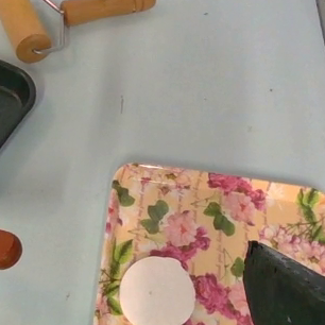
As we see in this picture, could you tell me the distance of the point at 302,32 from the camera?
61.1 centimetres

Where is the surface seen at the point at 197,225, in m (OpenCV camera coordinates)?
(0.031, 0.059, 0.427)

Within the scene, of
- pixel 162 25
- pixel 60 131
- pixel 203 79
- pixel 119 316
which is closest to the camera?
pixel 119 316

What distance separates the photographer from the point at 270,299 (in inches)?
5.03

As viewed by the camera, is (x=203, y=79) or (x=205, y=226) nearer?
(x=205, y=226)

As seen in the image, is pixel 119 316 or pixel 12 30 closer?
pixel 119 316

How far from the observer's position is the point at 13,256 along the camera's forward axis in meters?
0.288

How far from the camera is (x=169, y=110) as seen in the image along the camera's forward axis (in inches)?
19.79

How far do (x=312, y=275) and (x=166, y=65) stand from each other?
0.445 meters

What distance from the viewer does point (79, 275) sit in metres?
0.383

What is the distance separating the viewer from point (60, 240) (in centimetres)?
39.8

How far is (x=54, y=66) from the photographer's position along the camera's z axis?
50.7 cm

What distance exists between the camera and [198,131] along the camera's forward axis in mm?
493

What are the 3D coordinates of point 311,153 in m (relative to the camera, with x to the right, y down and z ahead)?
(0.156, -0.008, 0.506)

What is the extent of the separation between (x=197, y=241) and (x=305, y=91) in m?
0.243

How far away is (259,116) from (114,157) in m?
0.172

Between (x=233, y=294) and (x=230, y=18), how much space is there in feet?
1.178
